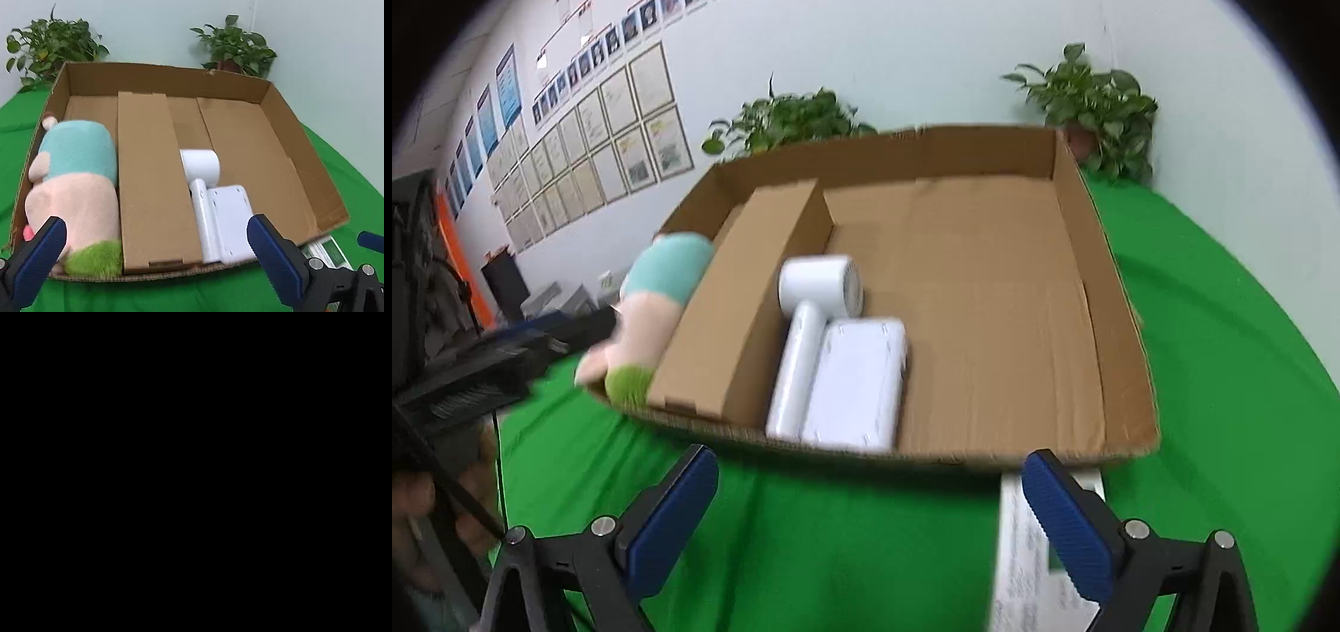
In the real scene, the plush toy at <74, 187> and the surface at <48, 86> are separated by 81.5 cm, point to point.
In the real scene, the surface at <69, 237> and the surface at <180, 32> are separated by 119.3 cm, point to point.
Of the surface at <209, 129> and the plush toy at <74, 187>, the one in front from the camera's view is the plush toy at <74, 187>.
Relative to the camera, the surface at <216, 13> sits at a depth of 105.1 cm.
